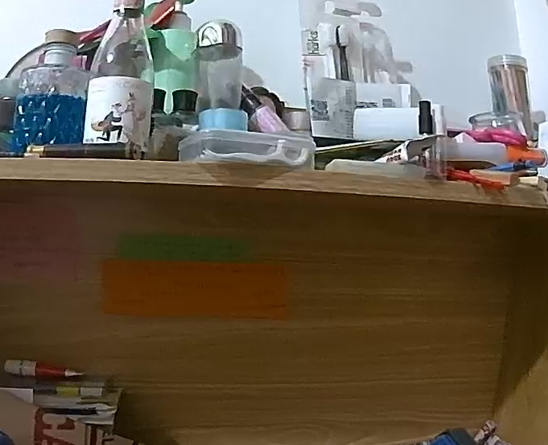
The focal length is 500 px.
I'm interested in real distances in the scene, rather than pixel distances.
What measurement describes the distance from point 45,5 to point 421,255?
21.34 inches

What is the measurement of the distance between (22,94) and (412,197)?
30.2cm

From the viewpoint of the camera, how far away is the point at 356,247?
57.1 cm

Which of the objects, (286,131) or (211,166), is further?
(286,131)

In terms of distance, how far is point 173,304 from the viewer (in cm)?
52.5

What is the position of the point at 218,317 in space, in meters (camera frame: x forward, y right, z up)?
(0.535, -0.061, -0.104)

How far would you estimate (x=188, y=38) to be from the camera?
0.451 meters

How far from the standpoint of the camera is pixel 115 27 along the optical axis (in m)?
0.359

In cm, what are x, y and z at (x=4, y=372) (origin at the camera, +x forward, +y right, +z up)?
(46.8, -29.5, -15.8)

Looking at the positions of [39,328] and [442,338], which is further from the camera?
[442,338]

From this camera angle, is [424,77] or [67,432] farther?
[424,77]

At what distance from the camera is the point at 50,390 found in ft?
1.418

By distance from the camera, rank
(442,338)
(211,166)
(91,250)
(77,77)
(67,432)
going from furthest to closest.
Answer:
(442,338)
(91,250)
(67,432)
(77,77)
(211,166)

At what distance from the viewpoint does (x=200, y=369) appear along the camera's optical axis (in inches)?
20.86

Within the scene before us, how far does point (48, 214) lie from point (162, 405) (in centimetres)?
24.7

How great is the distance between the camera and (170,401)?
0.521 m

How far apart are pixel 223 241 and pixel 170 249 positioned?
58mm

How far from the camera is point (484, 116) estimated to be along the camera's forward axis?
1.673 feet

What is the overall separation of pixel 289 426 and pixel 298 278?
0.580 ft

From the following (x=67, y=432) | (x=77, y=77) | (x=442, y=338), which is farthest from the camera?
(x=442, y=338)

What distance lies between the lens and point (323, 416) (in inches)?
22.07

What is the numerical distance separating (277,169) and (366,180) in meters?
0.065

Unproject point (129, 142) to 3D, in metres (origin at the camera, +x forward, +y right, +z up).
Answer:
(0.341, -0.101, 0.059)
